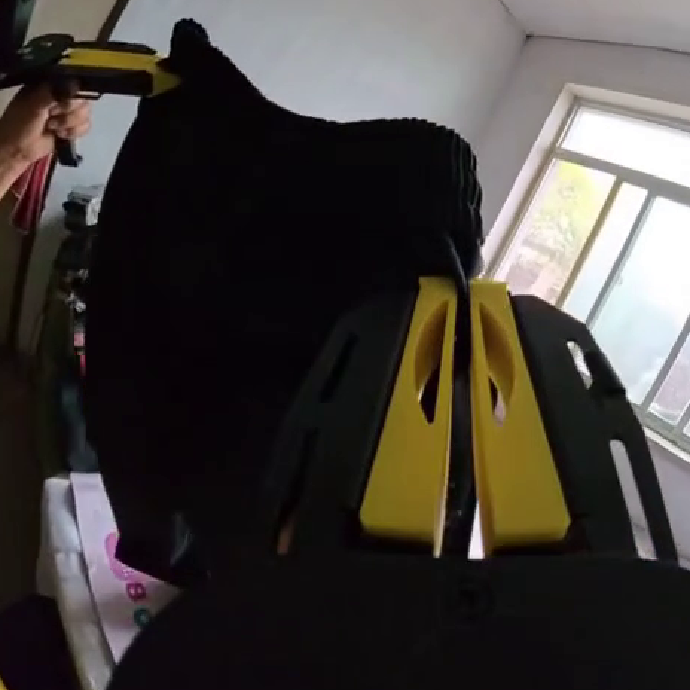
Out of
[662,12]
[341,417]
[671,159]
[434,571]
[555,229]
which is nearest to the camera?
[434,571]

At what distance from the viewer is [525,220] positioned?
2720mm

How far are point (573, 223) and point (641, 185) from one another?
1.808 feet

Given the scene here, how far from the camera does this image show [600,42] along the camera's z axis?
6.779 ft

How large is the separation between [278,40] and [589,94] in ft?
7.182

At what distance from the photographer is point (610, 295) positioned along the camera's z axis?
224.8 cm

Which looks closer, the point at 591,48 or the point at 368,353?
the point at 368,353

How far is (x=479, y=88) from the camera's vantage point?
2.615 meters

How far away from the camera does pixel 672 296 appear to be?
1.936 m

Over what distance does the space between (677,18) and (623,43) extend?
0.593m

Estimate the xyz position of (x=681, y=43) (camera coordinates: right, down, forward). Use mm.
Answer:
(2022, -1856, 1540)

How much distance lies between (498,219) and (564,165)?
653 mm

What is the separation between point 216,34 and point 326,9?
647 millimetres

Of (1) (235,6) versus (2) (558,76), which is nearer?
(1) (235,6)

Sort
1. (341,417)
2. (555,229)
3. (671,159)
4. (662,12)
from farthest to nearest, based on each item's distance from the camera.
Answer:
(555,229)
(671,159)
(662,12)
(341,417)

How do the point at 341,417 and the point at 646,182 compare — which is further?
the point at 646,182

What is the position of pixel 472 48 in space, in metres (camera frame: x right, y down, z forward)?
(0.819, -2.115, 2.386)

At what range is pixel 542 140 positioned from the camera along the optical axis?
250.5cm

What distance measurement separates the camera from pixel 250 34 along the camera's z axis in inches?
71.01

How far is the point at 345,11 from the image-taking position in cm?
191.3

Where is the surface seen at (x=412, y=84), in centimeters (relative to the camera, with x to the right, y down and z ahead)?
(37.9, -171.3, 238.1)

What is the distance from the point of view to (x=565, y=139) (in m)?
2.502

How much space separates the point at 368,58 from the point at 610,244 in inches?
77.79
